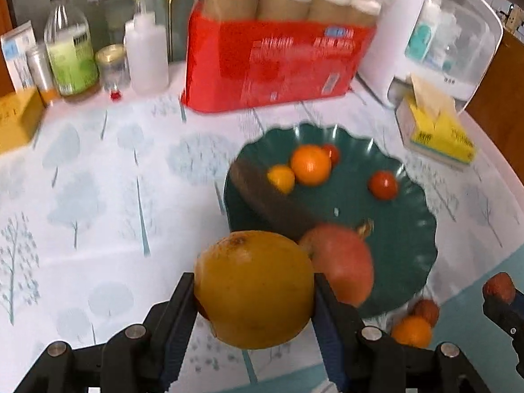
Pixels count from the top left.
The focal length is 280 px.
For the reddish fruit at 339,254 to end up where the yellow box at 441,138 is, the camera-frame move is 9.3 inches right, 5.6 inches up and 6.3 inches forward.
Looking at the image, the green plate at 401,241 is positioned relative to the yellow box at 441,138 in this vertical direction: down.
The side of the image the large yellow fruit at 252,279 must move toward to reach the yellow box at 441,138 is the right.
